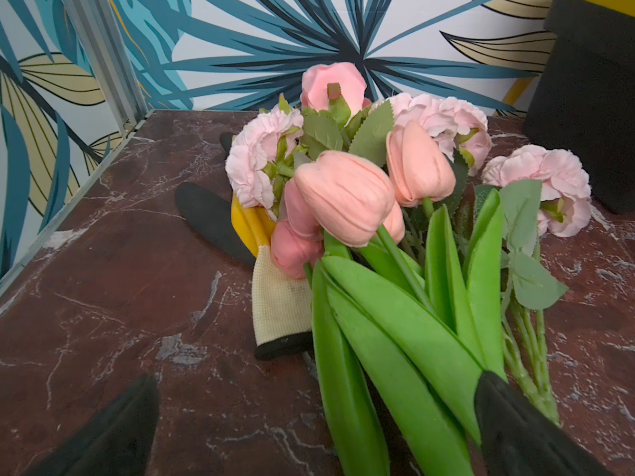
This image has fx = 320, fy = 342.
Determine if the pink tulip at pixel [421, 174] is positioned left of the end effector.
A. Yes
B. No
B
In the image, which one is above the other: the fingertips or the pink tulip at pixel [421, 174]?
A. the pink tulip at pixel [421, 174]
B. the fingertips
A
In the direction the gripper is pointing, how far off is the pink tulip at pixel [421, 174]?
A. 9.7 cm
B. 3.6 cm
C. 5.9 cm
A
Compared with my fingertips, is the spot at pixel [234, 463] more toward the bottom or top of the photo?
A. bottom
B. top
A
